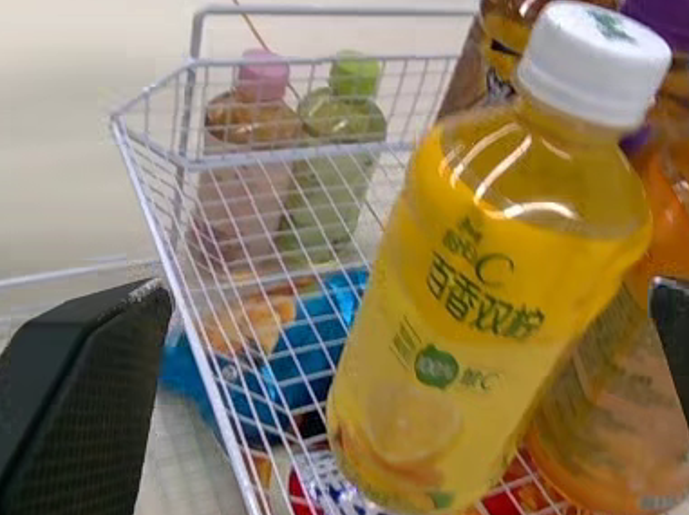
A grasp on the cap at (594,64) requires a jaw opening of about 1.2 inches.
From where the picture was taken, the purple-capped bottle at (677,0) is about 8.7 inches away.
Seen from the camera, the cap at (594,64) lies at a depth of 6.1 inches.
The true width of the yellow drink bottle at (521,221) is 2.3 inches.
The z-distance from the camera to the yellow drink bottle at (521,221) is 6.5 inches.
